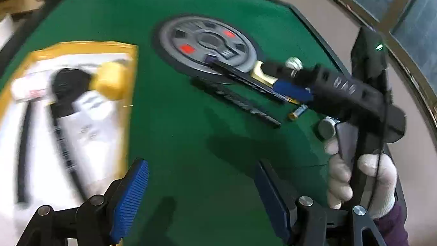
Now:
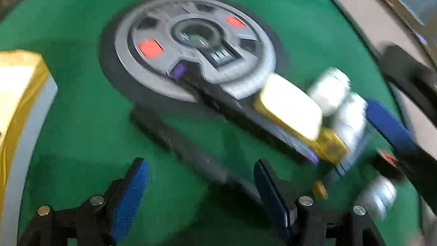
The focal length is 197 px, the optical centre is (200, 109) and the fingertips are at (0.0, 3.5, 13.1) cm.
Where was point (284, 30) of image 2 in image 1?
[260, 37]
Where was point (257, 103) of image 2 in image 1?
[252, 74]
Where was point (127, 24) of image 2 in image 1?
[167, 34]
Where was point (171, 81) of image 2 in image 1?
[205, 65]
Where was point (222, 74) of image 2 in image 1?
[231, 62]
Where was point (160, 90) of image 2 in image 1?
[202, 70]
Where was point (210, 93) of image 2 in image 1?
[230, 70]
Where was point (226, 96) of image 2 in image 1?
[239, 72]
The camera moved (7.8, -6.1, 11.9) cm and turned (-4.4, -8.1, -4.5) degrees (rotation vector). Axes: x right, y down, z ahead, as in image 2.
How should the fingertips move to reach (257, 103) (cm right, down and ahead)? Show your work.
Match in image 1: (252, 74)
Lens distortion: small
Without the rotation = (252, 74) rotated by (4.4, 8.1, 4.5) degrees = (288, 62)
Parallax in y = 62 - 103 = -41 px
Pixels from centre = 62 - 109 = -47 px
Depth = (focal length * move down - pixels from centre * move ahead) / parallax = (197 * (-6.1) - (-47) * 11.9) / (-41) = (-1201.7 - (-559.3)) / (-41) = -642.4 / (-41) = 15.7 cm
Right of the camera = (x - centre x) * depth / focal length = (257 - 200) * 15.7 / 197 = 4.5 cm
Down from the camera = (y - centre y) * depth / focal length = (103 - 109) * 15.7 / 197 = -0.5 cm
From the fingertips = (right, down, depth) - fingertips = (4.5, -0.5, 15.7) - (0.0, 3.5, 13.1) = (4.5, -4.0, 2.6) cm
Between the fingers? no
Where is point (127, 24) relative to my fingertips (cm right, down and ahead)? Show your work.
Match in image 1: (167, 34)
Lens distortion: too large to triangulate
Depth by eye ≈ 19.1 cm
Right of the camera ≈ -8.0 cm
Down from the camera ≈ -9.2 cm
From the fingertips = (right, down, depth) - fingertips = (-8.0, -9.2, 19.1) - (0.0, 3.5, 13.1) = (-8.0, -12.7, 6.0) cm
Between the fingers? no
